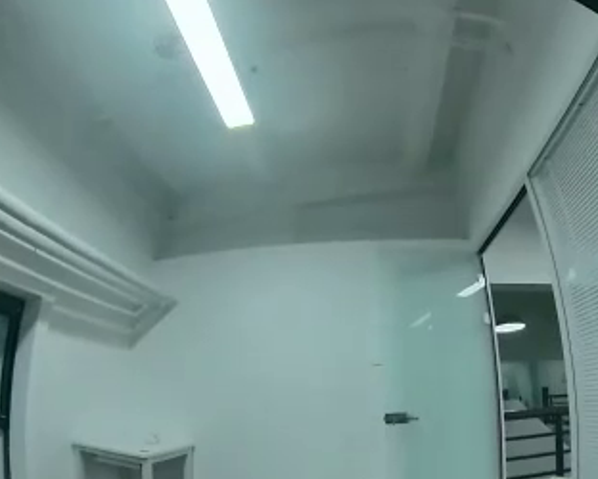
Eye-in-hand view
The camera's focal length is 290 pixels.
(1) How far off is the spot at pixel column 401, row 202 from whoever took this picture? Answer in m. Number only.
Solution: 2.74
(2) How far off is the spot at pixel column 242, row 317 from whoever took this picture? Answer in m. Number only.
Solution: 2.34
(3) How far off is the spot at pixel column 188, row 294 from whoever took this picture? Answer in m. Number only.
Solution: 2.60
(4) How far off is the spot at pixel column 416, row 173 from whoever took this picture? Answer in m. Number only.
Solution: 2.88
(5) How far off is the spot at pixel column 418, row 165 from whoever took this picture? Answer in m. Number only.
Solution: 2.79
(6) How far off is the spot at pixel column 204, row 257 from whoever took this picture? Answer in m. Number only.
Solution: 2.78
